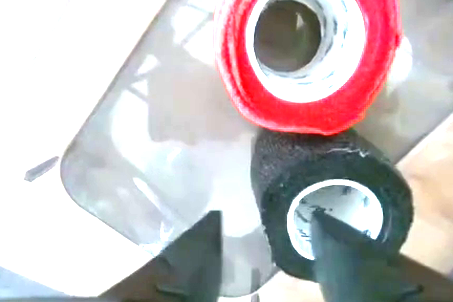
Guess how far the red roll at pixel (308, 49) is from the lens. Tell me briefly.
Depth: 13.8 centimeters.
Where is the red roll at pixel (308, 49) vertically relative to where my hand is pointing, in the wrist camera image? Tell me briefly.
Around 5.3 centimeters up, I think.
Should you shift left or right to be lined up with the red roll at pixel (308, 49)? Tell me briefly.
Easy: right.
